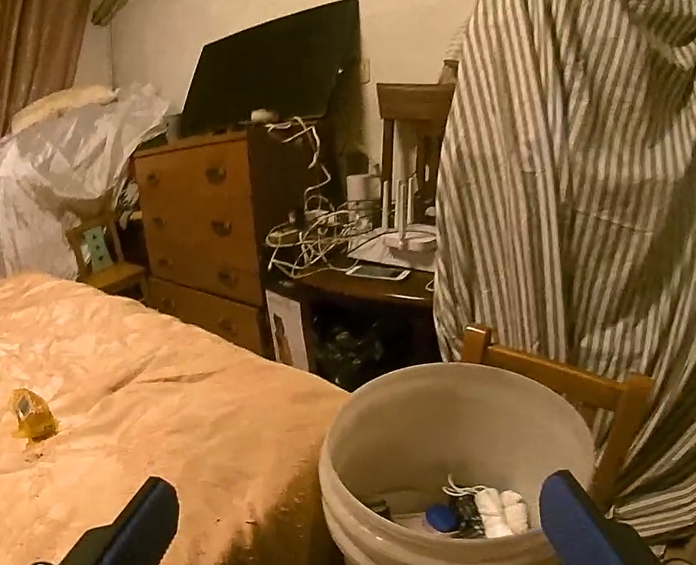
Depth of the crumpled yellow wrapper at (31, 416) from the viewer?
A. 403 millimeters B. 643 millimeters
A.
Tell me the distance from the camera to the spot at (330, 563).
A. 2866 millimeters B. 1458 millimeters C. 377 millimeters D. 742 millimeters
C.
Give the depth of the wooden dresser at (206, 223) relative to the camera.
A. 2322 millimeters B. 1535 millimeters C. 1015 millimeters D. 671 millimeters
B.
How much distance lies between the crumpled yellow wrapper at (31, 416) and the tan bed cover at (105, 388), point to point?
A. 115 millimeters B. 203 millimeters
A.
